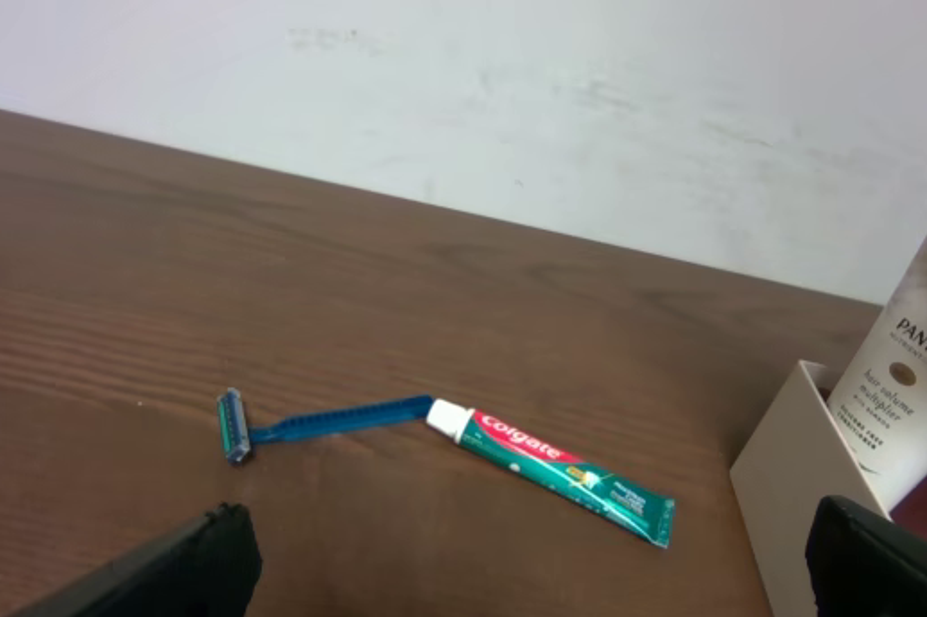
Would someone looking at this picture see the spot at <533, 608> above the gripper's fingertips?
no
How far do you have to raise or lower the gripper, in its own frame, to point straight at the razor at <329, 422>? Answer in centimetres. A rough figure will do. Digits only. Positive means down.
12
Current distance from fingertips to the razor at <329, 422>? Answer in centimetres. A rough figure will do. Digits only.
25
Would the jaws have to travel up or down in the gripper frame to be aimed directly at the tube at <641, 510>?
down
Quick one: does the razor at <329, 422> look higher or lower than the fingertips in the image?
higher
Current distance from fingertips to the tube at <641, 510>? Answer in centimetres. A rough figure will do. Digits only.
24
